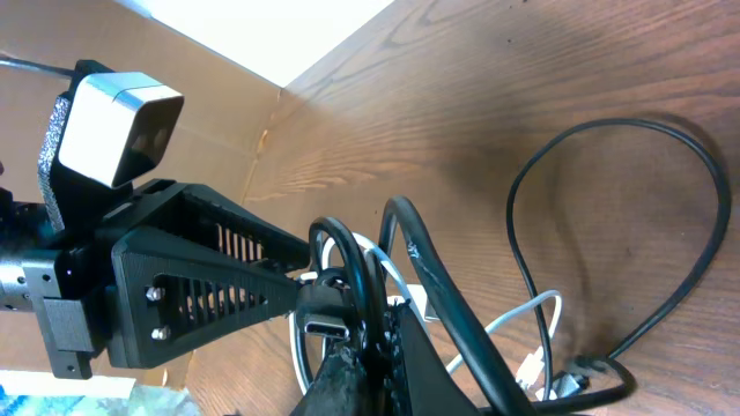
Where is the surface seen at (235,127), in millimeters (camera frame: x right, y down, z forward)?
(-344, -206, 979)

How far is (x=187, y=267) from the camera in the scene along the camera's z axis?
158mm

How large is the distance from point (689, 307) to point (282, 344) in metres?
0.488

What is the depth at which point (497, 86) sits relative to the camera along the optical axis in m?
0.378

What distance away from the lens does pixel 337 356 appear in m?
0.074

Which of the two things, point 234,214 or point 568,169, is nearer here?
point 234,214

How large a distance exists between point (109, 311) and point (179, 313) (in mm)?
29

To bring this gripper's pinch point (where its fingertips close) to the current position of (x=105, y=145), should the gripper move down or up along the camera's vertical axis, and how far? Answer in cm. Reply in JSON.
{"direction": "up", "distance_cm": 6.0}

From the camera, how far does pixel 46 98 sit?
2.447 feet

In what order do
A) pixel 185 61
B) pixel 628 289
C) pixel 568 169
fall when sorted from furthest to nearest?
pixel 185 61, pixel 568 169, pixel 628 289

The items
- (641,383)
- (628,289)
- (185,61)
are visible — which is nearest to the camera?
(641,383)

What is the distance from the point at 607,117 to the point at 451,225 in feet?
0.511

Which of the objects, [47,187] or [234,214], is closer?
[47,187]

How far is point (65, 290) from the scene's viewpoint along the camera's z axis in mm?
149

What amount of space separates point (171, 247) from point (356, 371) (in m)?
0.126

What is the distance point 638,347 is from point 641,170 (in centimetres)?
11.2

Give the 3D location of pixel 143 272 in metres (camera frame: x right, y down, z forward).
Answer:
(-0.092, 0.027, 0.154)

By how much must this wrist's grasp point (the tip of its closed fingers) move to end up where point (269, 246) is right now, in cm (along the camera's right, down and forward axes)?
(-5.4, -1.2, 11.7)

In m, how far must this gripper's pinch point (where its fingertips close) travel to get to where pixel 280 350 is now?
0.512

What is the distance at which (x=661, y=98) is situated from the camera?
9.79 inches

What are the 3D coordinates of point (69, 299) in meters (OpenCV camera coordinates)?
(-0.119, 0.038, 0.149)

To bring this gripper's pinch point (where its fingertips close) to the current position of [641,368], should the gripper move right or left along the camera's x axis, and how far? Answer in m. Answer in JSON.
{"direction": "right", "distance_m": 0.155}

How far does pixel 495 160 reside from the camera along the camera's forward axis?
34.7 centimetres

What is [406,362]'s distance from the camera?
0.224 ft

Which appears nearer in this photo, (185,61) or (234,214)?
(234,214)

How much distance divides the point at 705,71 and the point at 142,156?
32.8 cm

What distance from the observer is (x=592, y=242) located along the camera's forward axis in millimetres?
254
